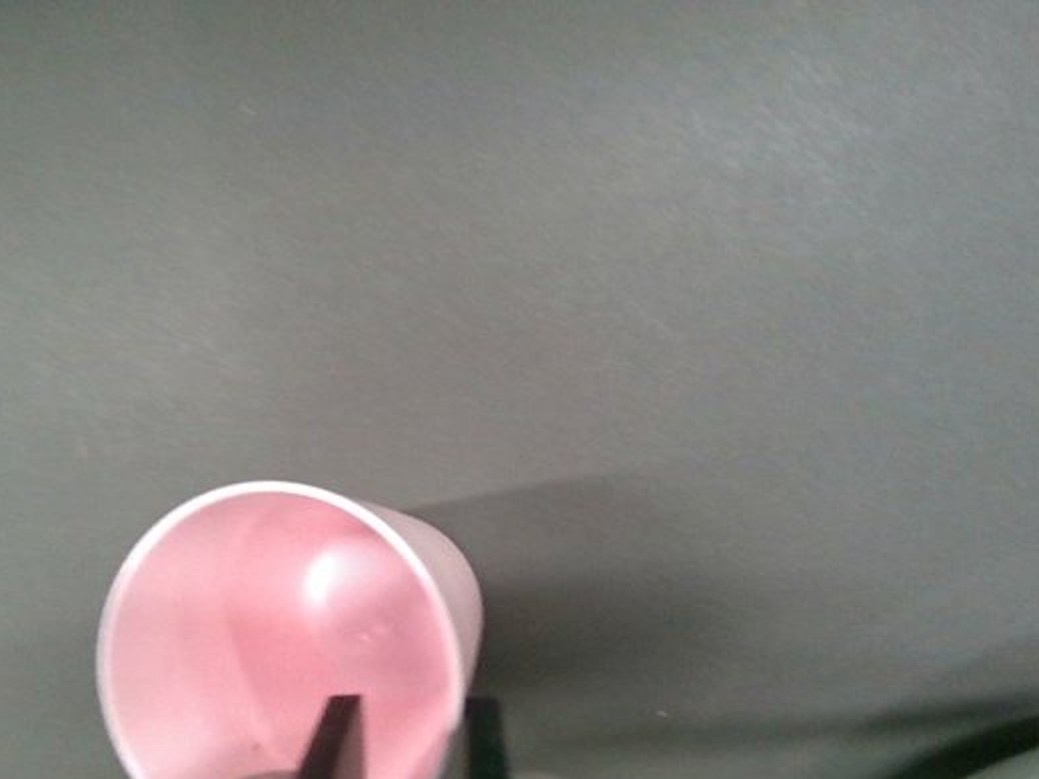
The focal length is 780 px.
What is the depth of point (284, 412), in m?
0.233
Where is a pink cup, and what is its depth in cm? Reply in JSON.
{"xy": [272, 598], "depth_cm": 20.2}
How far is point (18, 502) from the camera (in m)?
0.253
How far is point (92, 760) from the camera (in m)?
0.259
